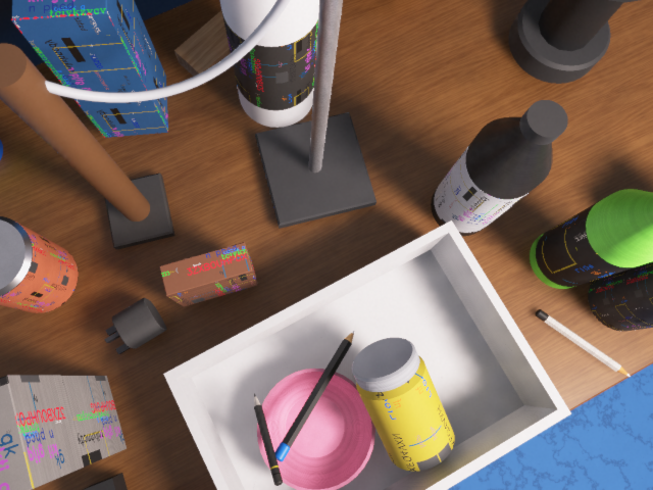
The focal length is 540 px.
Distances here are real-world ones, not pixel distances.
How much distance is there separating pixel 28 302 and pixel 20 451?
0.19 meters

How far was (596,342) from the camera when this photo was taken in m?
0.58

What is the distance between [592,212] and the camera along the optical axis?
18.78 inches

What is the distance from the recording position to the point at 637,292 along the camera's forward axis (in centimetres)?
50.1

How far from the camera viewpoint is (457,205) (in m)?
0.53

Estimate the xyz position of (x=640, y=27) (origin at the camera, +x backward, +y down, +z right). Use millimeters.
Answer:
(-671, -265, 381)

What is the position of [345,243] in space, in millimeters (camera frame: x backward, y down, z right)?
(-586, -2, 20)

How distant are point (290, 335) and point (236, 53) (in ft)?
0.98

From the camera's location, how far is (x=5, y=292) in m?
0.45

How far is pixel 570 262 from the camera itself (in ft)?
1.70

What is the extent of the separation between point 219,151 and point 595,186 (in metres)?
0.42

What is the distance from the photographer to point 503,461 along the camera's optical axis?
1.13 metres

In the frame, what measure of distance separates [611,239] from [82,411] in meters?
0.46

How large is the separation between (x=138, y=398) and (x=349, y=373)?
0.21 meters

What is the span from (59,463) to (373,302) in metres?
0.32

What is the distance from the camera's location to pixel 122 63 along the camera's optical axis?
46.8cm

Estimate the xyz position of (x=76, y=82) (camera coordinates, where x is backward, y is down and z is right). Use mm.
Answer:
(-487, -149, -230)

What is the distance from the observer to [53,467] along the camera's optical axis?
36.9 cm
